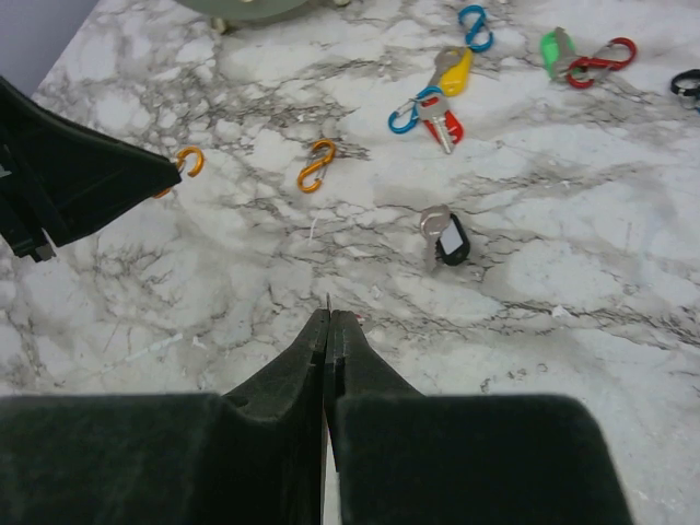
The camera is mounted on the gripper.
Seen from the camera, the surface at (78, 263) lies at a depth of 17.5 in.
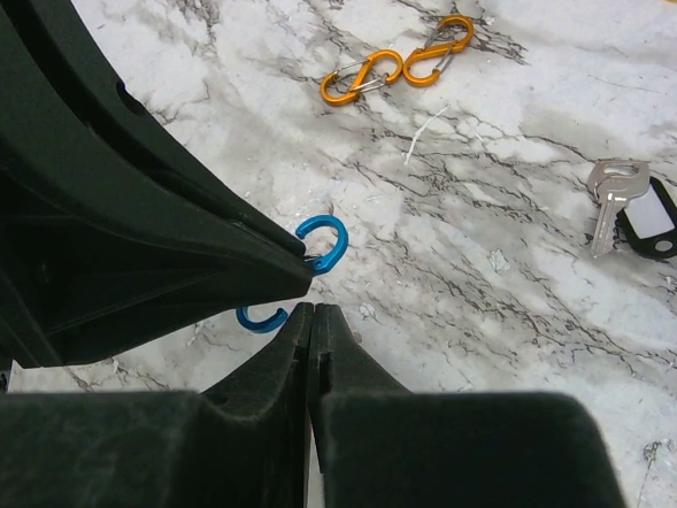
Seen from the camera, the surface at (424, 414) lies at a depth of 1.3 in.
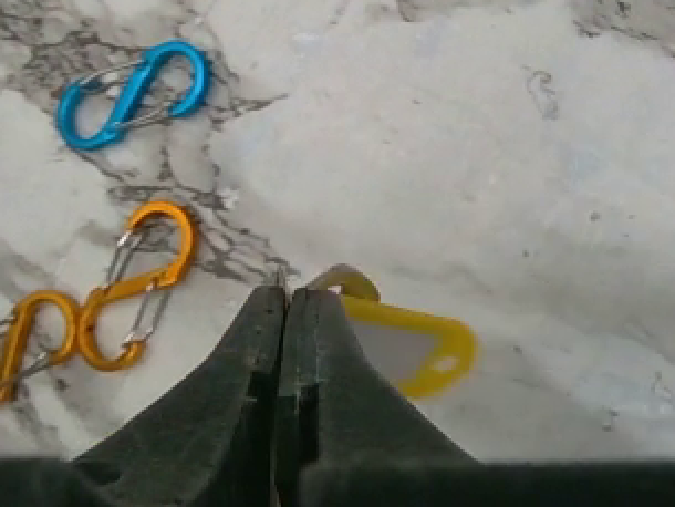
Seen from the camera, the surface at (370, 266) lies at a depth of 8.7 in.
